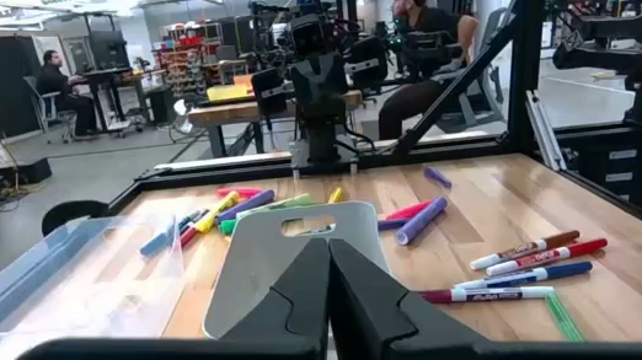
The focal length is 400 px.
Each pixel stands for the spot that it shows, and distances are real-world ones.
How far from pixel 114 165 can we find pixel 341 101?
3914mm

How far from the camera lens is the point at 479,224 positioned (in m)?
0.509

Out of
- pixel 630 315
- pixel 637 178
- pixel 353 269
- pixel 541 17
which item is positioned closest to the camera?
pixel 353 269

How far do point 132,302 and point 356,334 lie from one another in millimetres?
416

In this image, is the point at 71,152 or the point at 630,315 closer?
the point at 630,315

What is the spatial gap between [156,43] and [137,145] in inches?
48.96

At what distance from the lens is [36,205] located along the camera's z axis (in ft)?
10.683

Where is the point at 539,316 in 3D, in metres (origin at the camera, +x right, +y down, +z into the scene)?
(0.186, 0.117, 0.346)

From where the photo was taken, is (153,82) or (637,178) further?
(153,82)

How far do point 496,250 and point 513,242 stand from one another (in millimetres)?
27

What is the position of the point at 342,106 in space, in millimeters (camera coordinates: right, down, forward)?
(37, -131, 721)

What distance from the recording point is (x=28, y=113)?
459.6 cm

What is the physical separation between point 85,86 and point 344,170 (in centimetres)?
510.1

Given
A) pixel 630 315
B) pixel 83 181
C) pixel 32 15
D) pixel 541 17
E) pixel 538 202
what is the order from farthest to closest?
1. pixel 32 15
2. pixel 83 181
3. pixel 541 17
4. pixel 538 202
5. pixel 630 315

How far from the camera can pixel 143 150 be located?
14.138ft

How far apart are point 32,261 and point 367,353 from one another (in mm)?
469

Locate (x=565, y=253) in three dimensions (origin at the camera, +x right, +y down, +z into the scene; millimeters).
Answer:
(249, 76, 418)

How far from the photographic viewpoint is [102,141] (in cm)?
482.6

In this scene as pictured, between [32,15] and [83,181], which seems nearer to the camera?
[83,181]

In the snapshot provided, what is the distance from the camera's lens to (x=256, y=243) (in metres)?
0.411

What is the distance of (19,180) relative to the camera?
12.006 ft

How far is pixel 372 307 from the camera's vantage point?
0.226 feet

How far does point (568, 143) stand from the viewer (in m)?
0.758
